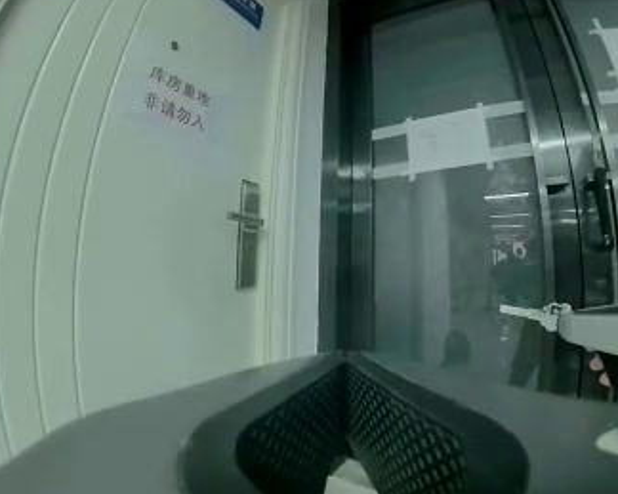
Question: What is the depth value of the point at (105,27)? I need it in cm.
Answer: 48.3 cm

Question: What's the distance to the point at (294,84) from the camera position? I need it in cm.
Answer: 97.7 cm

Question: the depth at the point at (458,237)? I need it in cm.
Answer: 94.0 cm

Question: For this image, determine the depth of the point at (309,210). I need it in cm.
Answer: 108.0 cm

